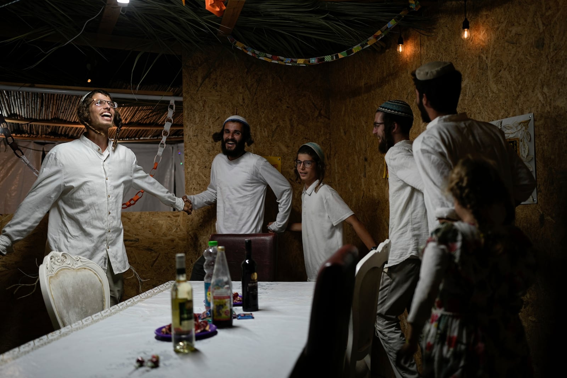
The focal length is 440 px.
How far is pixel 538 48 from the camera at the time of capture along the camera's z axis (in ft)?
6.93

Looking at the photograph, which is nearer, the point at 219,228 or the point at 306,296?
the point at 306,296

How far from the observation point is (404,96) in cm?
304

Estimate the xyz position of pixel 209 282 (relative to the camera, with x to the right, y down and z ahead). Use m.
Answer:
(-0.28, 0.36, 1.67)

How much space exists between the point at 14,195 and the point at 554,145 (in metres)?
5.26

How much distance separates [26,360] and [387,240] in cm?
148

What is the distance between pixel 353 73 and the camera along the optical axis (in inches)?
145

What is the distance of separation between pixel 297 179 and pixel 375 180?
2.44ft

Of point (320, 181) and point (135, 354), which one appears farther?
point (320, 181)

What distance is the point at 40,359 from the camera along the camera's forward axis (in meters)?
1.20

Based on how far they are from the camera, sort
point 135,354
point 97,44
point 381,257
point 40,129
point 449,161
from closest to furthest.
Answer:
point 135,354 → point 449,161 → point 381,257 → point 97,44 → point 40,129

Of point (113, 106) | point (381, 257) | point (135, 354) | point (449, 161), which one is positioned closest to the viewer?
point (135, 354)

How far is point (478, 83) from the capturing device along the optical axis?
2.48 meters

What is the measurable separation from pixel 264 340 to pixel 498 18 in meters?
2.08

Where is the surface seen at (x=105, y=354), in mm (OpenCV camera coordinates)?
(-495, 460, 1226)

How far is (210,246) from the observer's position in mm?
1665

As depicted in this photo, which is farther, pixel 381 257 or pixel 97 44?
pixel 97 44

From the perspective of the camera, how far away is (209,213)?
3762 mm

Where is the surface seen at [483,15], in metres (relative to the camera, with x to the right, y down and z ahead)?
(1.11, -0.96, 2.44)

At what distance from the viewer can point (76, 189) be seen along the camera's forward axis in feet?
8.89

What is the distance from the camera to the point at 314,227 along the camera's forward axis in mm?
3059

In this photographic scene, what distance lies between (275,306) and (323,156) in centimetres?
161

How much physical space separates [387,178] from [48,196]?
2223 mm
